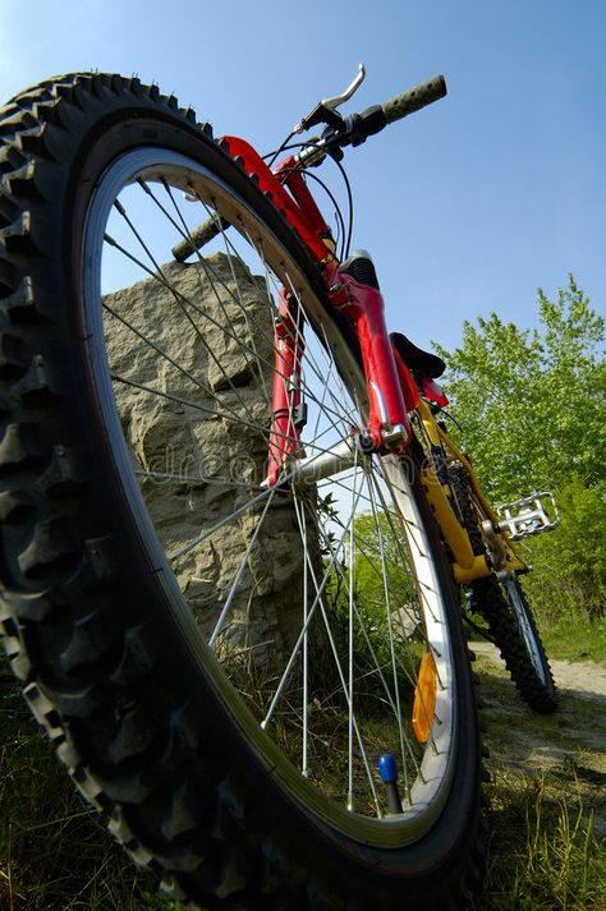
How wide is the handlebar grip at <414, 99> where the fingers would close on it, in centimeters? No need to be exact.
roughly 4 cm
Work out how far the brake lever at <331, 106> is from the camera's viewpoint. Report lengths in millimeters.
The camera is 1161 mm from the brake lever at <331, 106>.
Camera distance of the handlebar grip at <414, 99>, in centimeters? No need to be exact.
Roughly 114 cm.
